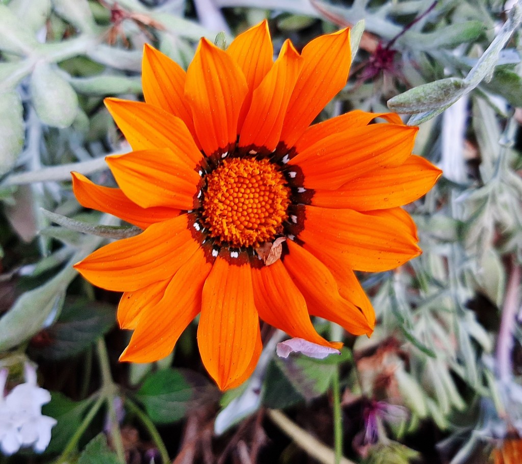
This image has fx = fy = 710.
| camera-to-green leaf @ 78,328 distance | 171 mm |
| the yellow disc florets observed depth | 149 mm |
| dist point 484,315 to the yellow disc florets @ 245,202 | 97 mm |
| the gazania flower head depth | 149 mm |
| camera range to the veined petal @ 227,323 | 141 mm |
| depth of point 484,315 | 211 mm |
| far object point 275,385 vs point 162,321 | Point 275,385 |
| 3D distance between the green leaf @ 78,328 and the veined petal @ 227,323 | 48 mm |
